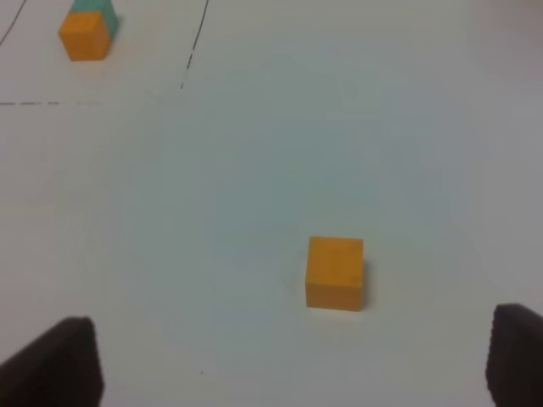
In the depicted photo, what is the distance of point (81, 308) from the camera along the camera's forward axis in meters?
0.401

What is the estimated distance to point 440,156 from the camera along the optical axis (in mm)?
466

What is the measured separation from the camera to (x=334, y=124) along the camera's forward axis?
0.504m

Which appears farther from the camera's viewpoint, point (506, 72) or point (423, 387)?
point (506, 72)

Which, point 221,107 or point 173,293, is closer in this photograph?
point 173,293

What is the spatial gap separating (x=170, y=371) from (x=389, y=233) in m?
0.201

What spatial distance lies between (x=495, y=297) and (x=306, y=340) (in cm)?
14.2

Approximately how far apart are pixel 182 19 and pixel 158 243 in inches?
13.34

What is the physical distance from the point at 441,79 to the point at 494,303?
255 mm

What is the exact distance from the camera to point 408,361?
13.93 inches

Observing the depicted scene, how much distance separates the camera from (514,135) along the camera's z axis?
0.474 meters

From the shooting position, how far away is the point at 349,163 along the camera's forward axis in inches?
18.55

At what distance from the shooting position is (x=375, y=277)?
0.396 m

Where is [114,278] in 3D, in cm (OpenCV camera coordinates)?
(-12.6, 5.8, 41.5)

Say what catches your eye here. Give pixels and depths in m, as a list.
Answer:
- orange cube (334, 272): 0.364 m
- template (85, 29): 0.575 m

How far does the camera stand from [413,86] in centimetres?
52.7

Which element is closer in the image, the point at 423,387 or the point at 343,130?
the point at 423,387

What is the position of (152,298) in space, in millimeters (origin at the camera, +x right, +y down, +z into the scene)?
(-92, 72, 401)
